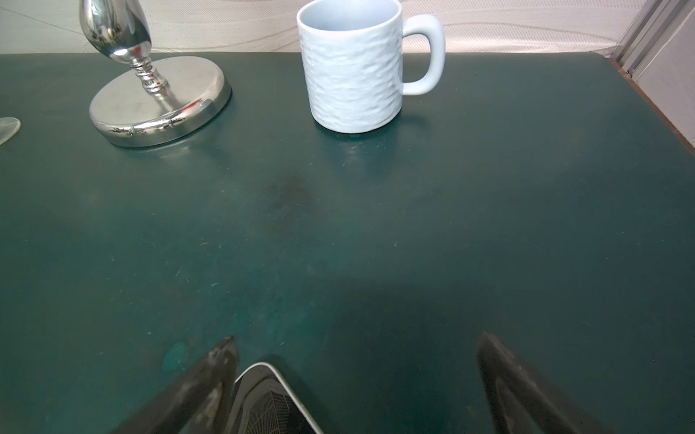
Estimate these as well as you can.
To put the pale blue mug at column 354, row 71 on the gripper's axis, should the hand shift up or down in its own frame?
Move the gripper up.
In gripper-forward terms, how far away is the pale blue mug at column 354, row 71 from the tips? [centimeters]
19.0 cm more.
